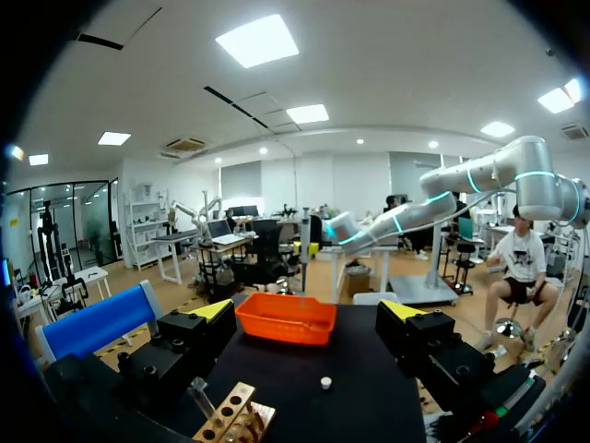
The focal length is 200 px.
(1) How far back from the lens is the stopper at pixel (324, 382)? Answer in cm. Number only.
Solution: 32.9
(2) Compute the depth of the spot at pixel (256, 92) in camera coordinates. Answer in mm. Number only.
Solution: 2006
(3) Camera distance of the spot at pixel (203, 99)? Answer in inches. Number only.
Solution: 73.4
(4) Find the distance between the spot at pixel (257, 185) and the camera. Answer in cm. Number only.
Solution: 572.4
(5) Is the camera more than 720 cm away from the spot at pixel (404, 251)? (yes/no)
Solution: No.
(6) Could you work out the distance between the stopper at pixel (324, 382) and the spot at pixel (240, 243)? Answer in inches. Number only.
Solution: 82.0
